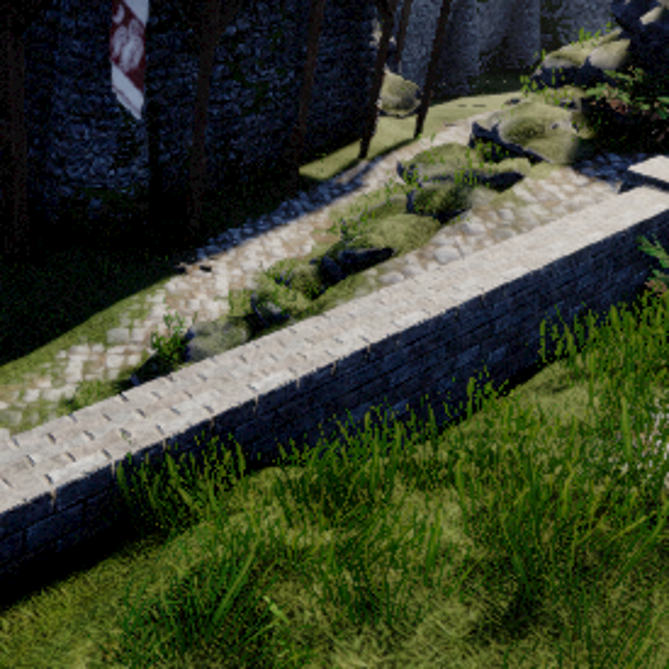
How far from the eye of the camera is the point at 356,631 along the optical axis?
3562 millimetres

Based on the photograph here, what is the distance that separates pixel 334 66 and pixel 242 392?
20.4m

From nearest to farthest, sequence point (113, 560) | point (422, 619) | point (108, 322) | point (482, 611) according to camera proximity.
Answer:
point (422, 619) < point (482, 611) < point (113, 560) < point (108, 322)

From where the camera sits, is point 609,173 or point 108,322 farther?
point 609,173

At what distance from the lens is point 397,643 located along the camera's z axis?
3.57 m

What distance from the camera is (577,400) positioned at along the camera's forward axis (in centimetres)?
638

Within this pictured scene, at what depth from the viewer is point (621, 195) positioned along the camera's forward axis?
960 cm

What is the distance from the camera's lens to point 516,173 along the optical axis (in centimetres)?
1619

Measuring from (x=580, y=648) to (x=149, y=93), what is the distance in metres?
15.8

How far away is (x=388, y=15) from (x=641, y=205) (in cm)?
1413

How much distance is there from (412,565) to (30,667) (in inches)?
67.4

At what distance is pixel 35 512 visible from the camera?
3.88 m

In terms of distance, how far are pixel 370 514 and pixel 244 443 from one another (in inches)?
42.2

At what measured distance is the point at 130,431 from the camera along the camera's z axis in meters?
4.43

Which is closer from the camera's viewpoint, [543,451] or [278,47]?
[543,451]

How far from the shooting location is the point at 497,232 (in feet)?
47.8

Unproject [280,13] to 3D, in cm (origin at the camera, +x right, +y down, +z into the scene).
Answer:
(-156, -871, 2096)

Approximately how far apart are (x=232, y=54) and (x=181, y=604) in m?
18.1

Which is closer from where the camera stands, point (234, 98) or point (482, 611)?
point (482, 611)

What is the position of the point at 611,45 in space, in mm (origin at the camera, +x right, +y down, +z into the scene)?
(6464, -7076, 20558)

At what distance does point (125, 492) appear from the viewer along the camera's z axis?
4.30m

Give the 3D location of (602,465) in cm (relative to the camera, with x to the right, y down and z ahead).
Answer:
(143, 73, 481)

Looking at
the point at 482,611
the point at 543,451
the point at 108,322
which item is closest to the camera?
the point at 482,611
